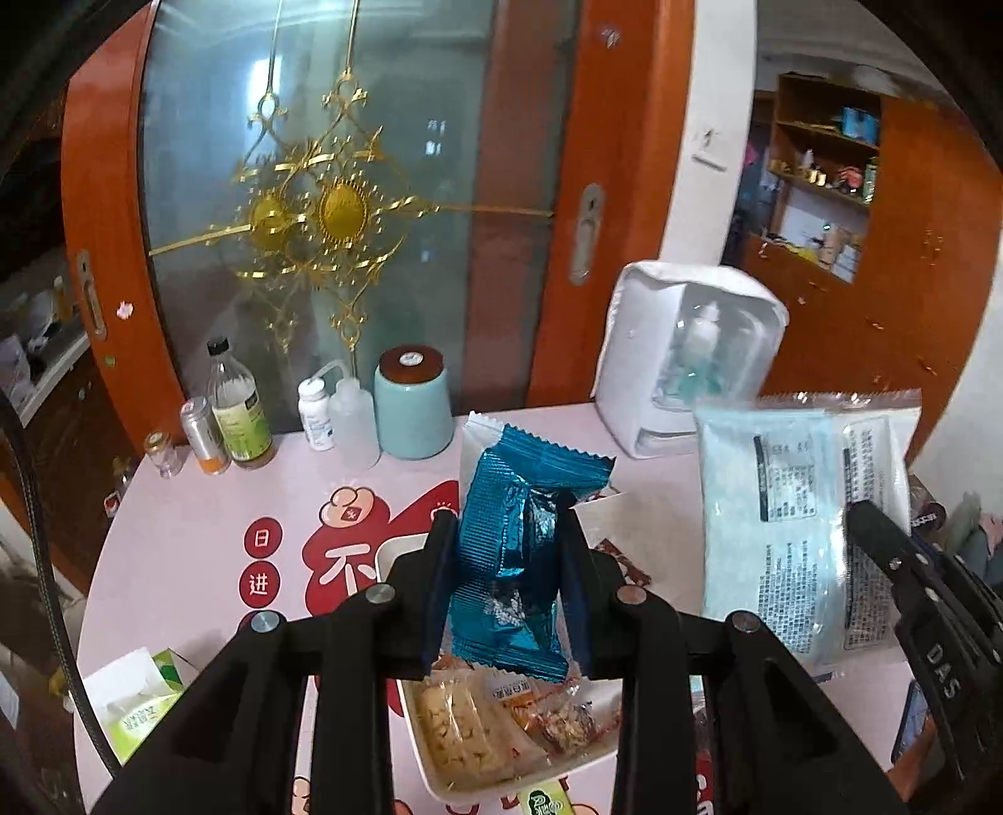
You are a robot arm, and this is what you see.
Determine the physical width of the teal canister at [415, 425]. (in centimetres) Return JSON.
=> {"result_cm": 9.8}
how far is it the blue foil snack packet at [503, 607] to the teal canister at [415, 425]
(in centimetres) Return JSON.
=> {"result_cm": 42.3}
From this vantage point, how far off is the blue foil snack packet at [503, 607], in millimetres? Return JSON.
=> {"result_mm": 101}
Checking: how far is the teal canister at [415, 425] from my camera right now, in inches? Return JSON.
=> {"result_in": 19.9}
